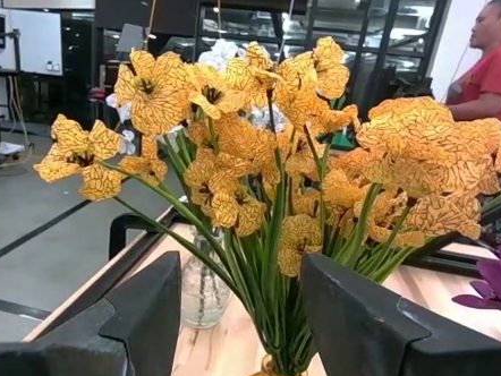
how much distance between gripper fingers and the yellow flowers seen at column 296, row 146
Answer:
Around 0.084 m
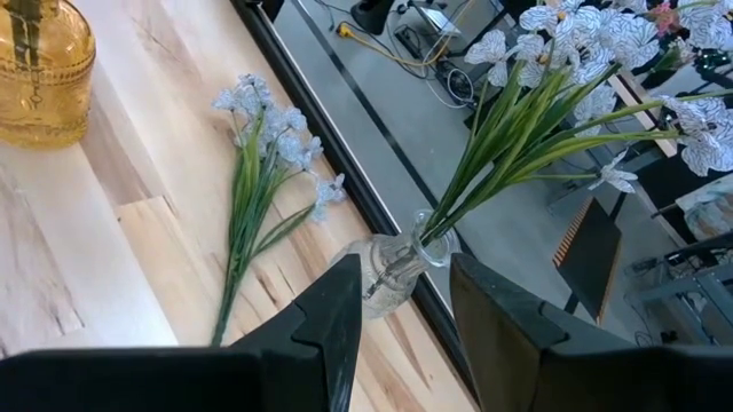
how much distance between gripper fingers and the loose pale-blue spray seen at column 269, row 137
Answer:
Around 0.300 m
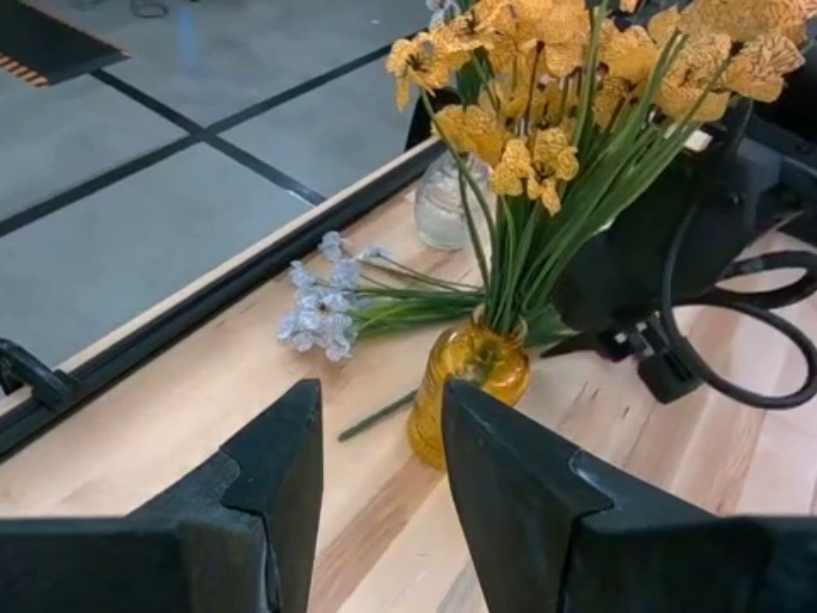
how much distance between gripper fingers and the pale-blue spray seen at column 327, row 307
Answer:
Around 0.300 m
